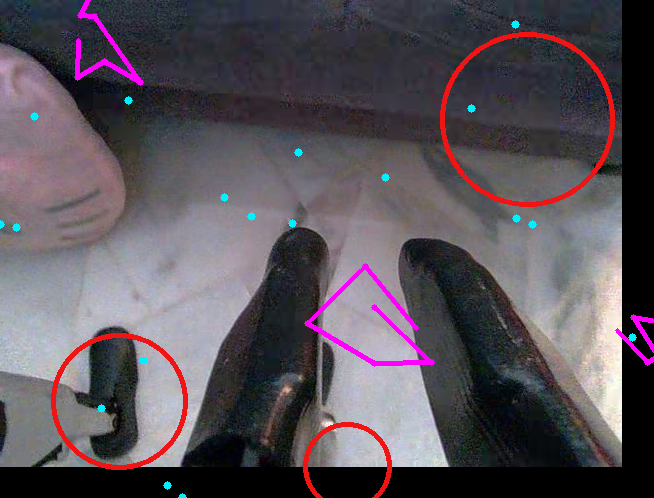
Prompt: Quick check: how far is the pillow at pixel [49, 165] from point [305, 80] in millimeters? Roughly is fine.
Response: 328 mm

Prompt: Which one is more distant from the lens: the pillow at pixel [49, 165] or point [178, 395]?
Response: point [178, 395]

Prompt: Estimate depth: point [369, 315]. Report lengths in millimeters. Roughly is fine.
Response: 653 mm

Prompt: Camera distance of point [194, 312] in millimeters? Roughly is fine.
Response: 642 mm

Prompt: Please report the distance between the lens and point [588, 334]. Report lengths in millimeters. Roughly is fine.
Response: 673 mm

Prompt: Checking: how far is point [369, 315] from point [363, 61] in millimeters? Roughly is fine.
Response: 413 mm

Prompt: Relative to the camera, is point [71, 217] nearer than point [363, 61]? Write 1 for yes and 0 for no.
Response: 0

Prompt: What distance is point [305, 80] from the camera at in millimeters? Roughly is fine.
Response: 407 mm

